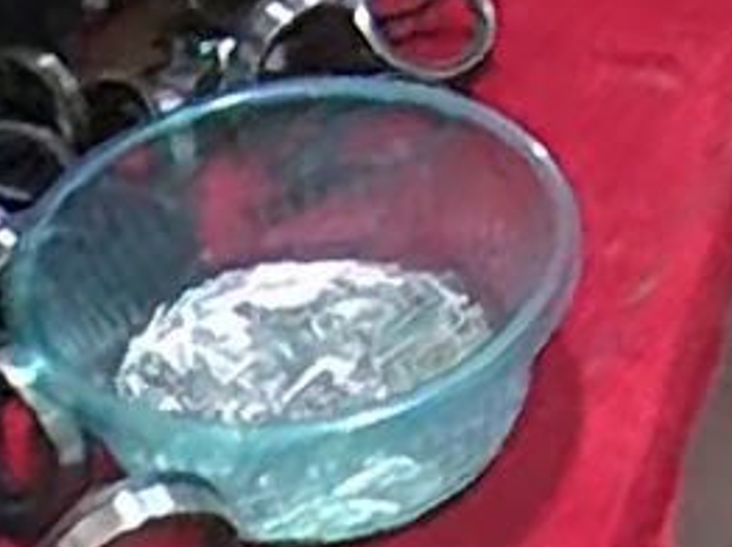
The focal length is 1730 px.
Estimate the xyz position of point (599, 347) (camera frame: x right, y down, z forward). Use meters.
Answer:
(0.099, 0.031, 0.729)

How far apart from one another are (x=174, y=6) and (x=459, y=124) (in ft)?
0.790

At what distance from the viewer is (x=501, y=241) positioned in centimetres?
78.1

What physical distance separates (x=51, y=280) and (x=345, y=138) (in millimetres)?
156

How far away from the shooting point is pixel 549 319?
692 mm

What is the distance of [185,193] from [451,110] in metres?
0.150

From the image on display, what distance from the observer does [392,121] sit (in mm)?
789

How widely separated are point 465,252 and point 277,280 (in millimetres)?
88

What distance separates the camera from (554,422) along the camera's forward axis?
2.336 ft

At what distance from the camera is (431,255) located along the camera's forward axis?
80.3cm

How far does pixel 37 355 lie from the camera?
0.653 m

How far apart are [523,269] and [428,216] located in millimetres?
52

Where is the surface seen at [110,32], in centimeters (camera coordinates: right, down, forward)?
(-13.6, -12.9, 94.3)

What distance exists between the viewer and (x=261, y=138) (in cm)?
82.2

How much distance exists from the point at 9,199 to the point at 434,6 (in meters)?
0.344

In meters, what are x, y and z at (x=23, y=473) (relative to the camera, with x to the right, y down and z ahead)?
(-0.138, 0.081, 0.710)

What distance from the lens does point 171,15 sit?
94.3 centimetres

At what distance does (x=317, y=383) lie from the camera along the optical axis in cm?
73.4
